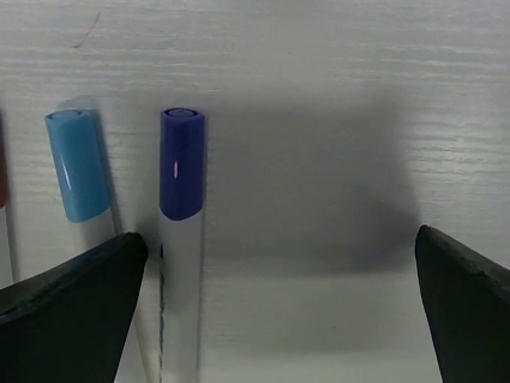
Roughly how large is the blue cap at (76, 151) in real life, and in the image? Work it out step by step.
True size ≈ 3.1 cm
Opposite edges: (68, 110), (90, 217)
Size in the image = √((90 - 68)² + (217 - 110)²) = 109 px
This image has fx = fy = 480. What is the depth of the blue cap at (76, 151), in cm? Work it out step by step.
Distance = focal length · true size / size in the image = 480 · 3.1 / 109 = 13.7 cm
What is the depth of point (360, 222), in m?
0.150
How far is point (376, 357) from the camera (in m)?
0.173
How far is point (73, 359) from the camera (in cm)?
10.2
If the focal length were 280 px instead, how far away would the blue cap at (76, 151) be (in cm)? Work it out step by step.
Distance = focal length · true size / size in the image = 280 · 3.1 / 109 = 8.0 cm
